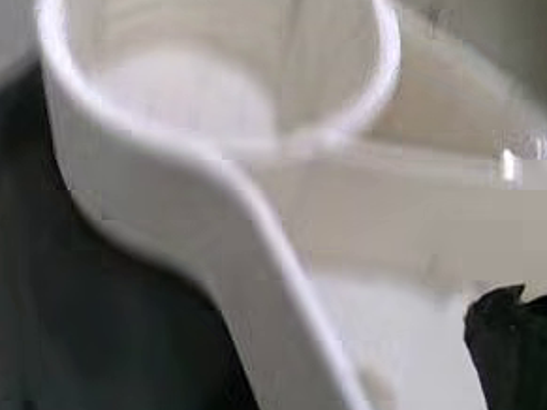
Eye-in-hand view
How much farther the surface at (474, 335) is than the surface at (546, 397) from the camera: 2 cm.
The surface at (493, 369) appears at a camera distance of 10 cm.
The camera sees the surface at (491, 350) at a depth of 10 cm.
